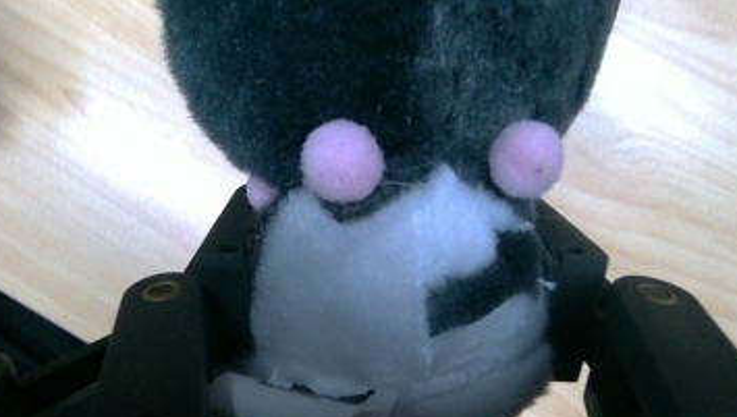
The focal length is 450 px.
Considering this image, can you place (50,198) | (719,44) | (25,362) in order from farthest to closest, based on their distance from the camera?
(25,362) → (50,198) → (719,44)

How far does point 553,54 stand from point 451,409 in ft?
0.17

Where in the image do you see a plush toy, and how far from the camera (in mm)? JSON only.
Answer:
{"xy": [393, 50], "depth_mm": 55}

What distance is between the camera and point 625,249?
0.28 metres

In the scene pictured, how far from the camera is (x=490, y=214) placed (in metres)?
0.07

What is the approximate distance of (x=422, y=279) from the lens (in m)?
0.06

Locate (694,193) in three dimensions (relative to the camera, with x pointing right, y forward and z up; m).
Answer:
(0.190, 0.273, 0.009)

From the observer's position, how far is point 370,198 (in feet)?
0.21

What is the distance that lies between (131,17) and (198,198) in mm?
115

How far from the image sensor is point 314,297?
6.9cm

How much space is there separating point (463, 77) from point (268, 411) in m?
0.05

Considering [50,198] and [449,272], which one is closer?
[449,272]

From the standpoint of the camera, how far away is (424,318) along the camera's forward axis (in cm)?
6.5

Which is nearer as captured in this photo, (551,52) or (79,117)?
(551,52)

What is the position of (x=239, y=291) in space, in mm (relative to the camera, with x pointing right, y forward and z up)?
(-21, 74, -14)

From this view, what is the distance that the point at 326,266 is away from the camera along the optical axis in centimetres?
6.7

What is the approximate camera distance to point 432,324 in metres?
0.07

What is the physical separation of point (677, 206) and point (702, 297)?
59 millimetres
